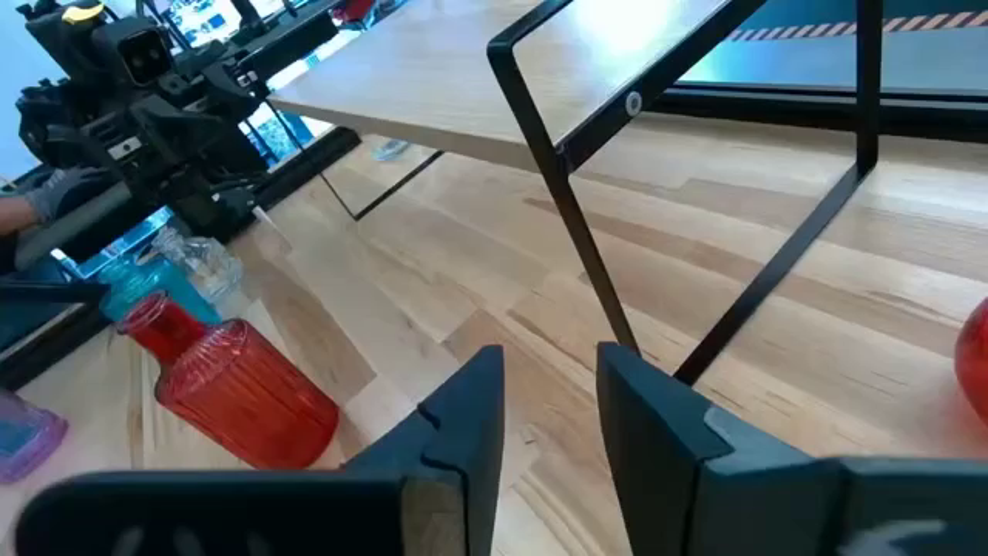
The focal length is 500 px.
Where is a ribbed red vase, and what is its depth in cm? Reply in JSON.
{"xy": [235, 388], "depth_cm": 27.0}
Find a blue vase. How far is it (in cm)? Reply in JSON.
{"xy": [135, 278], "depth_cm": 44.5}
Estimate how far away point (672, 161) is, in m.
0.38
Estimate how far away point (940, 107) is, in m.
0.28
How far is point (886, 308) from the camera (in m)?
0.23
